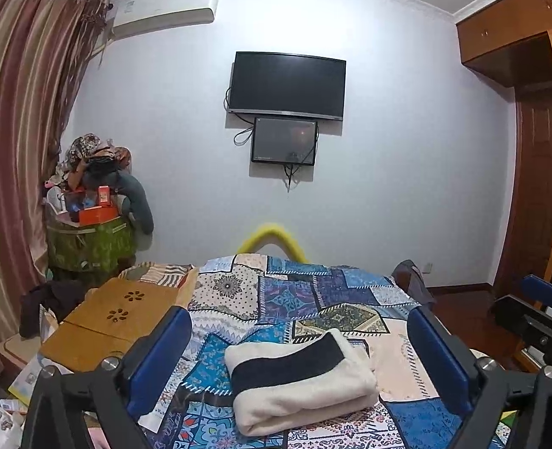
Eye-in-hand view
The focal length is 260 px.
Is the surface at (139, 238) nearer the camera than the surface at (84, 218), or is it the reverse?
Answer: The surface at (84, 218).
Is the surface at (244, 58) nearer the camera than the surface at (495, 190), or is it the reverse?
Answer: The surface at (244, 58).
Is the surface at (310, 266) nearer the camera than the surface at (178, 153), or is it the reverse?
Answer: The surface at (310, 266).
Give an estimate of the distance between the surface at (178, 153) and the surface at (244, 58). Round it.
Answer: 0.8 m.
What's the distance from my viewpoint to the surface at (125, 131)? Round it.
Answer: 1.6 m.
